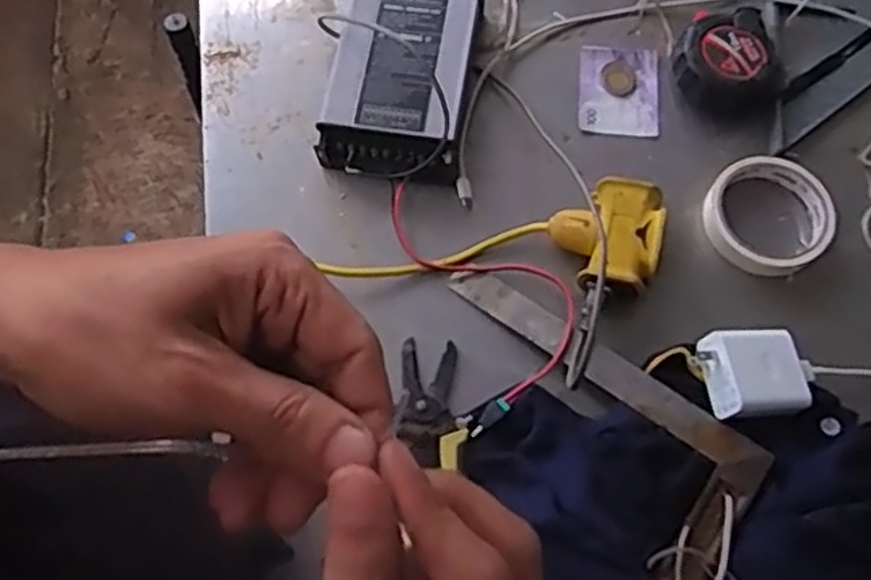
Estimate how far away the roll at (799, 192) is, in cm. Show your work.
Edges: (701, 216), (838, 217)
True size: about 10.5 cm
Size in pixels = sqrt((838 - 701)^2 + (217 - 216)^2) = 137 px
Focal length: about 820 px
Distance from the camera = focal length * true size / size in pixels = 820 * 10.5 / 137 = 62.8 cm
